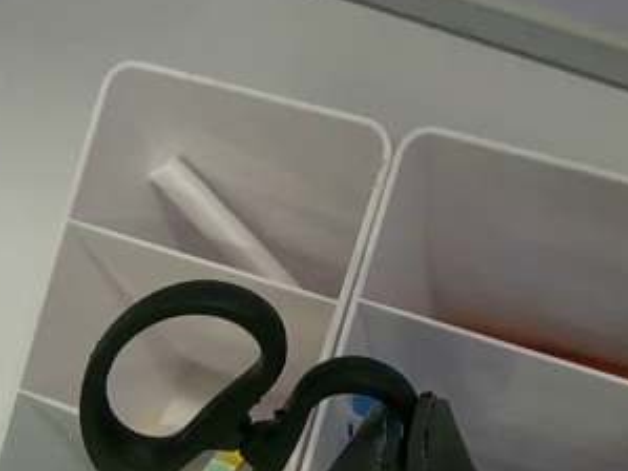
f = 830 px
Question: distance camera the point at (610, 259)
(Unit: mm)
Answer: Around 244 mm

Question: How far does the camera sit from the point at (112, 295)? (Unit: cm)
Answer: Around 29.8 cm

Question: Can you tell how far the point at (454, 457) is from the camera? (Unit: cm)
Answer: Around 11.1 cm

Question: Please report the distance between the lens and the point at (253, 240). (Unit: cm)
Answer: Around 30.9 cm

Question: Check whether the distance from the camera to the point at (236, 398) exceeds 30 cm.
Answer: No

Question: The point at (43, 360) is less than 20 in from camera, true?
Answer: Yes

